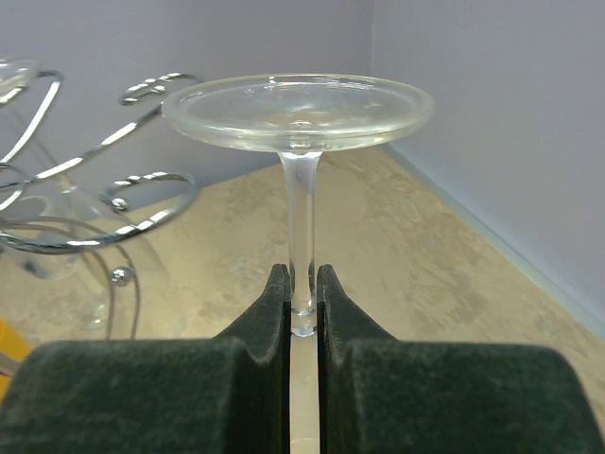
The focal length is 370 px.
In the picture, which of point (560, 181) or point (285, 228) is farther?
point (285, 228)

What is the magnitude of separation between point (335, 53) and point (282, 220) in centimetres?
33.5

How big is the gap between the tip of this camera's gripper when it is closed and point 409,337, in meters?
0.333

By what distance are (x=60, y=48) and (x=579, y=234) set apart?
2.376 feet

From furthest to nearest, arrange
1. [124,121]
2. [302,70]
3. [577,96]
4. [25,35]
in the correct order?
[302,70]
[124,121]
[25,35]
[577,96]

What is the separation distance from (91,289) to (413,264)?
46.8cm

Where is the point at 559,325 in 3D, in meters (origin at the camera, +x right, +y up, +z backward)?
(0.297, -0.111, -0.435)

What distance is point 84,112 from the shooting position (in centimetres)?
57.2

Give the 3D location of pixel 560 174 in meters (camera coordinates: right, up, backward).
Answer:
(0.300, 0.069, -0.438)

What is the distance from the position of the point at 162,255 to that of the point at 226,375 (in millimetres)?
588

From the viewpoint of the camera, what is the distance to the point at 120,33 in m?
0.532

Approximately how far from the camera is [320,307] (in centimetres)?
9.9

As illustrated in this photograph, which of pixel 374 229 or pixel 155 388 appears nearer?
pixel 155 388

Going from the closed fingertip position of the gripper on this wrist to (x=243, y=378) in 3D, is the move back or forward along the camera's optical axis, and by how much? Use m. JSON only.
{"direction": "back", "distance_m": 0.110}

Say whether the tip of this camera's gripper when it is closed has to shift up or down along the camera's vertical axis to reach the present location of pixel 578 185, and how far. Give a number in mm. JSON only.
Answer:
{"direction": "up", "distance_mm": 69}

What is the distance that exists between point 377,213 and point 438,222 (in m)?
0.095

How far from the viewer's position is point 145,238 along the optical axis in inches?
24.07

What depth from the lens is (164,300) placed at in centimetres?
51.4

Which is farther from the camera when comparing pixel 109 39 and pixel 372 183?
pixel 372 183

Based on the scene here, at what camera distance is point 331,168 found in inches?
27.78

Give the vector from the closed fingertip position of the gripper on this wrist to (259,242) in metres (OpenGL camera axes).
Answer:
(-0.075, -0.001, -0.430)

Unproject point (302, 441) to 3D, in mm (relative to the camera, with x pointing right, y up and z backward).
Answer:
(-6, -210, -369)

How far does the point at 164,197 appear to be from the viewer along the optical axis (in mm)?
703

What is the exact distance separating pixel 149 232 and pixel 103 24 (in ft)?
1.023

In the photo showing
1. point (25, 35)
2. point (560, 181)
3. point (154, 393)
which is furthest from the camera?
point (25, 35)

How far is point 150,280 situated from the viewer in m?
0.544

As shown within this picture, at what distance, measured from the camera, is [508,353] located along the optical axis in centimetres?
3.4
